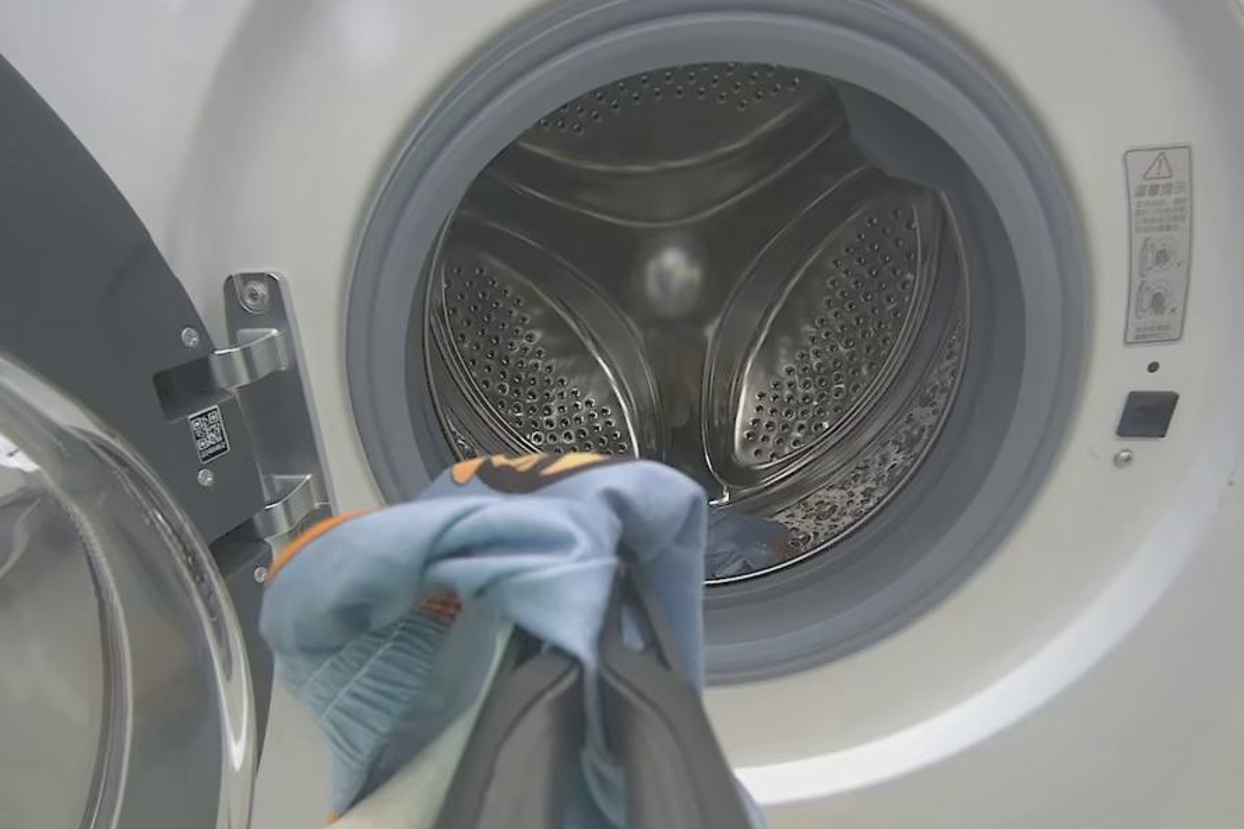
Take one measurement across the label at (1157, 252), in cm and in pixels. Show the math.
True size ~ 8.3 cm
Edges: (1157, 342), (1159, 148)
Apparent size = sqrt((1159 - 1157)**2 + (342 - 148)**2) = 194 px
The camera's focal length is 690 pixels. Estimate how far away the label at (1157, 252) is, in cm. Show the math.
Depth = focal length * true size / apparent size = 690 * 8.3 / 194 = 29.5 cm
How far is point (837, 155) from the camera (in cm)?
59.4
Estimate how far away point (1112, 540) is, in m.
0.343
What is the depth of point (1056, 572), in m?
0.354
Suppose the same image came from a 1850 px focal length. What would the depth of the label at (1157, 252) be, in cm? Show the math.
Depth = focal length * true size / apparent size = 1850 * 8.3 / 194 = 79.1 cm
